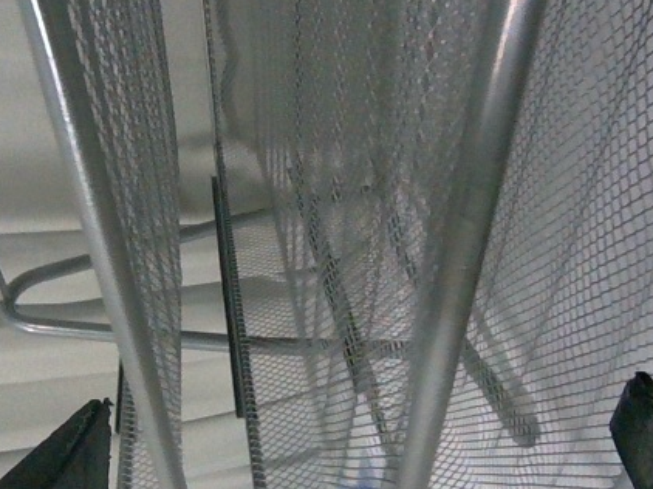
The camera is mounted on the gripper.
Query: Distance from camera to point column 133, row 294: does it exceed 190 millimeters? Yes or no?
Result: No.
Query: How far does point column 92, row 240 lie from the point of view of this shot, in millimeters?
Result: Approx. 100 millimeters.
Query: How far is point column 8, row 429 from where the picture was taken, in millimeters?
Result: Approx. 558 millimeters.
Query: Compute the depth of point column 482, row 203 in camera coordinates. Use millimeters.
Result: Approx. 83 millimeters.
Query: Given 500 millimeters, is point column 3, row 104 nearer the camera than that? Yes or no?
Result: Yes.
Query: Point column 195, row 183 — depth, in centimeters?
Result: Approx. 46.4 centimeters.
